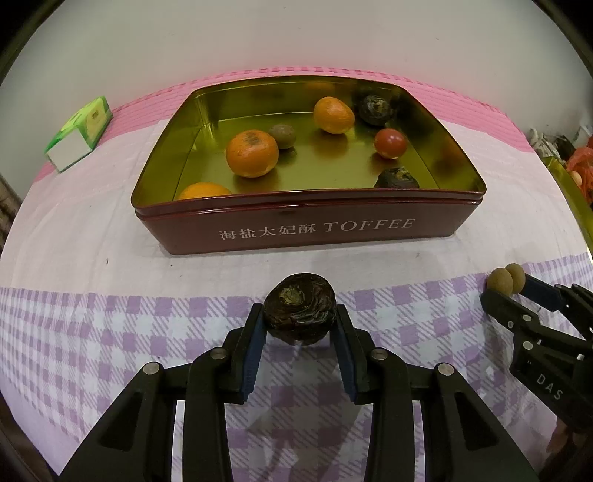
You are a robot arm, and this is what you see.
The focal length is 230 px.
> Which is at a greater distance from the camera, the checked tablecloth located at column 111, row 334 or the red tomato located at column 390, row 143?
the red tomato
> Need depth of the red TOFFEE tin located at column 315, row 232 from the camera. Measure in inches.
5.3 in
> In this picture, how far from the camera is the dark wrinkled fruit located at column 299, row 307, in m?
0.105 m
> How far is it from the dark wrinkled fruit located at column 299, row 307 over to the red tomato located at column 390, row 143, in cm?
16.0 cm
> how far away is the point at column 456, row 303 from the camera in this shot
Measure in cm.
12.9 cm
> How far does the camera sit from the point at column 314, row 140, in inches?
8.0 in
